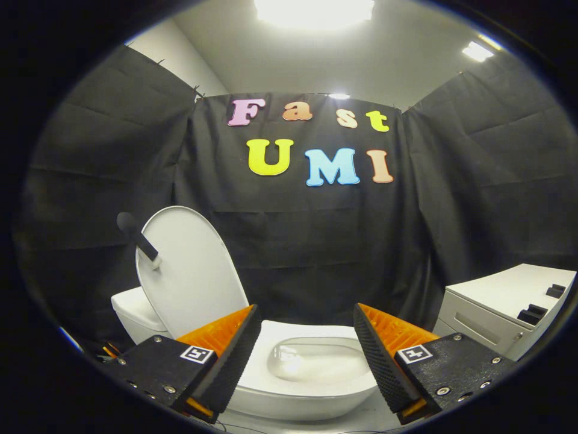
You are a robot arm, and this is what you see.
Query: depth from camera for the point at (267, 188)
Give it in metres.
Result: Somewhere near 1.192 m.
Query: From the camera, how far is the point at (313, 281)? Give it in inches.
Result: About 42.7 in.
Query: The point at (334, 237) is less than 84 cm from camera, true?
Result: no
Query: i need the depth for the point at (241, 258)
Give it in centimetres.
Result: It's 109.4 cm away.
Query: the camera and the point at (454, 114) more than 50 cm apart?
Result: yes
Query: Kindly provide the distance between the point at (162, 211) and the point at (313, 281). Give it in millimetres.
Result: Roughly 957 mm in a straight line.
